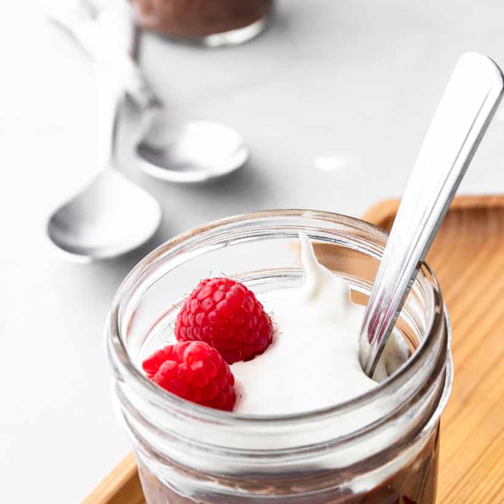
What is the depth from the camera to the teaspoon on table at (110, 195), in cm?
70.7
